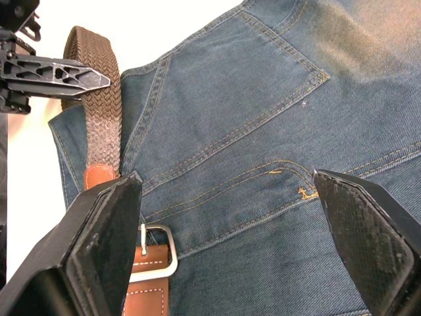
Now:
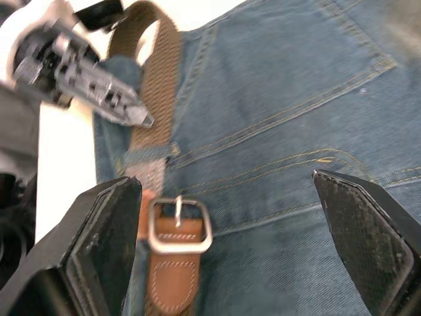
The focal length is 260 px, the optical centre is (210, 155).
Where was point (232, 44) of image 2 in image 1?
[184, 73]
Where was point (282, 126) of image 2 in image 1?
[235, 145]
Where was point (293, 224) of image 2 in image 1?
[253, 235]
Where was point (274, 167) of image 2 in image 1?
[231, 184]
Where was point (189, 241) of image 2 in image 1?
[155, 267]
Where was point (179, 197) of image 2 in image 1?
[144, 224]
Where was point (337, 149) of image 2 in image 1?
[286, 160]
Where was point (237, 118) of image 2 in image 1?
[194, 141]
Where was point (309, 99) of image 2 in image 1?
[257, 116]
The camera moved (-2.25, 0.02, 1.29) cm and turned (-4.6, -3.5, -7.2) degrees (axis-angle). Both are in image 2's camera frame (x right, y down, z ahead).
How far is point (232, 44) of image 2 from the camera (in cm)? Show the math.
Same point in image 1: (184, 73)
Lens distortion: small
Without the rotation = (184, 73) rotated by (4.6, 3.5, 7.2) degrees = (211, 48)
Parallax in x = 211 - 232 = -21 px
Pixels from centre = 211 - 210 = 1 px
Depth = (focal length * move right - pixels from centre * move ahead) / parallax = (260 * (-2.25) - 1 * 1.29) / (-21) = (-585 - 1.29) / (-21) = -586.29 / (-21) = 27.9 cm
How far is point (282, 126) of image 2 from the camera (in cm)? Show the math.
Same point in image 1: (235, 145)
Lens distortion: small
Without the rotation = (235, 145) rotated by (4.6, 3.5, 7.2) degrees = (254, 128)
Parallax in x = 254 - 282 = -28 px
Pixels from centre = 254 - 210 = 44 px
Depth = (focal length * move right - pixels from centre * move ahead) / parallax = (260 * (-2.25) - 44 * 1.29) / (-28) = (-585 - 56.76) / (-28) = -641.76 / (-28) = 22.9 cm
